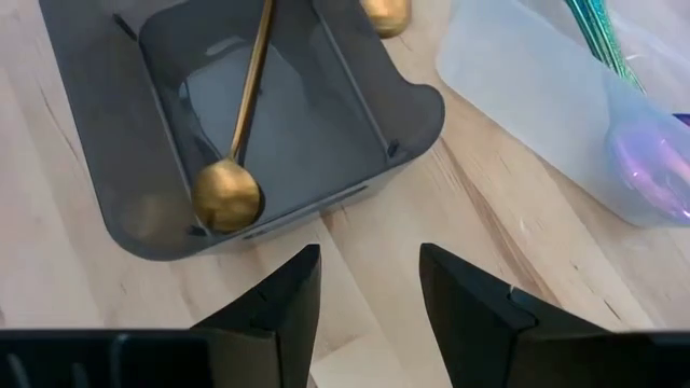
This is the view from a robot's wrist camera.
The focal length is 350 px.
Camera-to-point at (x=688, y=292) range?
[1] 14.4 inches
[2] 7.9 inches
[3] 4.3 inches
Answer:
[2]
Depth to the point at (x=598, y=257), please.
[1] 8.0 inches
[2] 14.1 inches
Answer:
[1]
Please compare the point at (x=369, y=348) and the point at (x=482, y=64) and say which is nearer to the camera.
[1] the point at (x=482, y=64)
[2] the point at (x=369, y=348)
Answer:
[2]
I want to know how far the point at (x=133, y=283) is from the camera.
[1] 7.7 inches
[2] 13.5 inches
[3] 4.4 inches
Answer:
[1]
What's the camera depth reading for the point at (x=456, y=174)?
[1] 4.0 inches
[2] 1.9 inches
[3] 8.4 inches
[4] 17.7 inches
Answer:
[3]
